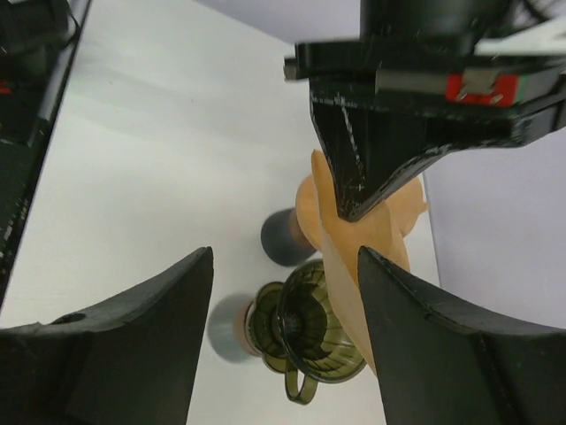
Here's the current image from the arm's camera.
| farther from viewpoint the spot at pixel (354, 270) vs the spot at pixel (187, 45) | The spot at pixel (187, 45). |
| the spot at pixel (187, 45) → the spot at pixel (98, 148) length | 24.9 cm. |
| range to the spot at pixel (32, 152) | 41.2 cm. |
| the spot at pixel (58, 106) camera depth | 45.3 cm. |
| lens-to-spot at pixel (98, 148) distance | 45.5 cm. |
